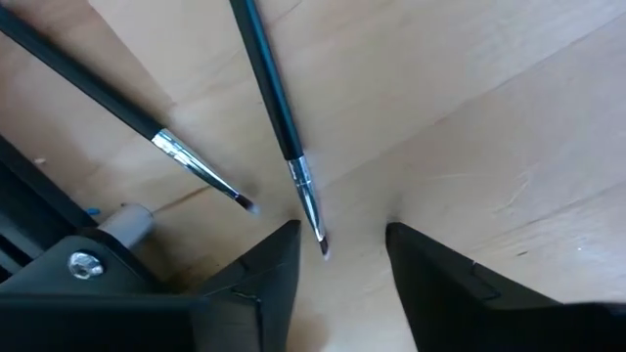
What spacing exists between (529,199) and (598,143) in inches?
0.88

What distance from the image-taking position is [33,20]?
0.285ft

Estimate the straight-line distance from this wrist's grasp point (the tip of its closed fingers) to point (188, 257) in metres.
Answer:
0.060

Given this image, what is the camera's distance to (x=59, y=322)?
0.036m

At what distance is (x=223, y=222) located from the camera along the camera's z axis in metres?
0.110

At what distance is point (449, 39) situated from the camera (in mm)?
79

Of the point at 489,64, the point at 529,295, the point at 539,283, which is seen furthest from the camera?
the point at 539,283

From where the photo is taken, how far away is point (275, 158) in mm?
98

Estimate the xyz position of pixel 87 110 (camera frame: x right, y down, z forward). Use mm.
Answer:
(-71, -21, 97)

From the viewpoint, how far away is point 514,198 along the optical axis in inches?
3.75

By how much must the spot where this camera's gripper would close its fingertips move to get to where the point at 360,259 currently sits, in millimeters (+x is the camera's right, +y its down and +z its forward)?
(6, 9, 2)

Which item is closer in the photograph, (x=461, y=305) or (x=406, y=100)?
(x=461, y=305)

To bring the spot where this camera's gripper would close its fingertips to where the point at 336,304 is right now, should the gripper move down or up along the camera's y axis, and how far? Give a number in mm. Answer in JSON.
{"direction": "down", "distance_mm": 29}

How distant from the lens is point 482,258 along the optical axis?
106 mm

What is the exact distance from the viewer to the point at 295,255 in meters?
0.094

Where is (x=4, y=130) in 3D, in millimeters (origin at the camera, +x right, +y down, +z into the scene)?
(-102, -16, 103)

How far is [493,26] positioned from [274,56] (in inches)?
2.17

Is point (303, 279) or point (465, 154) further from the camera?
point (303, 279)

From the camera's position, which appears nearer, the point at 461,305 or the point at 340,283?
the point at 461,305

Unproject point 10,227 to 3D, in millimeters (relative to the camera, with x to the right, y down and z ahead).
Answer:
(-93, 15, 96)

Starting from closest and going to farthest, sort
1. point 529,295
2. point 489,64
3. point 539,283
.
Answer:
point 529,295
point 489,64
point 539,283

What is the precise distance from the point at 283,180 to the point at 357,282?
0.157 feet

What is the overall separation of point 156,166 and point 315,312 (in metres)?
0.080

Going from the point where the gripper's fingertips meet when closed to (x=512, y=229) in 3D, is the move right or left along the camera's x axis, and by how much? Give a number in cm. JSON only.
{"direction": "right", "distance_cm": 5.2}

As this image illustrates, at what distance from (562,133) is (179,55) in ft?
0.352

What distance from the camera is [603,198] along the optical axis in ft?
0.302
